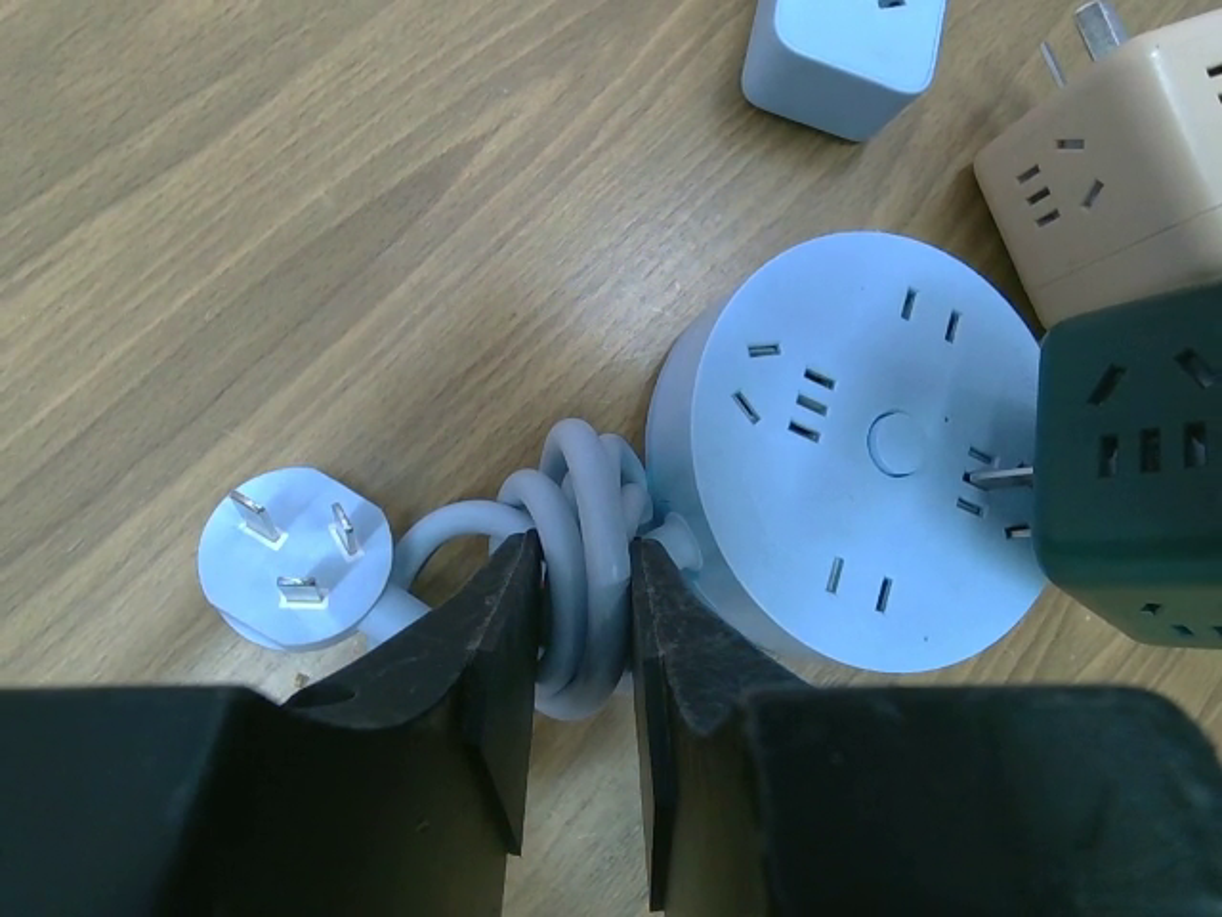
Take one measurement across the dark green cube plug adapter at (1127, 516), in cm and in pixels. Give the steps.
Real size ≈ 6.2 cm
Opposite edges: (1127, 306), (1127, 633)
Size in pixels = 633 − 306 = 327 px
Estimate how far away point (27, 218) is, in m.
0.165
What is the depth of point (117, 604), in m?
0.160
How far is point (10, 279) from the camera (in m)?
0.163
